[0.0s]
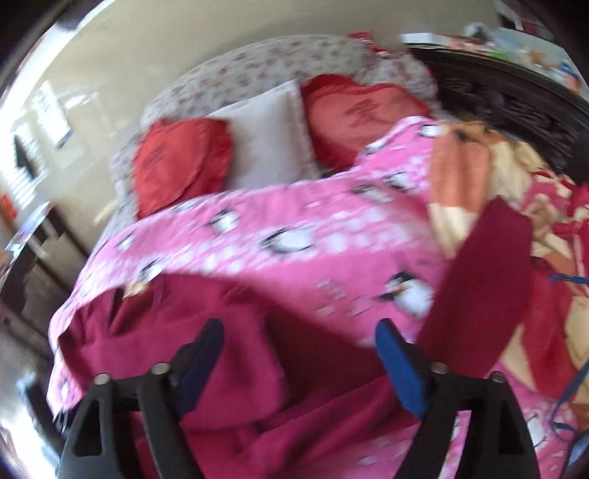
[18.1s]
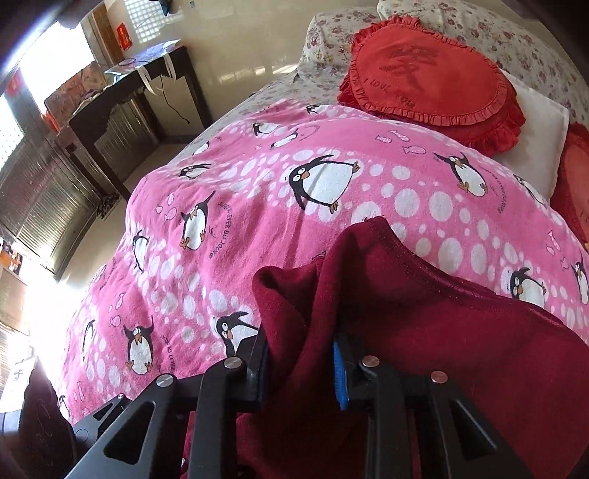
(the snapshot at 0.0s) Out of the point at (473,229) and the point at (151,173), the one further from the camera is the point at (151,173).
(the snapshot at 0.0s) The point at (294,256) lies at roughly 20.4 cm from the camera.
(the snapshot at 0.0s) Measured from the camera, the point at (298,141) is 58.5 cm away.
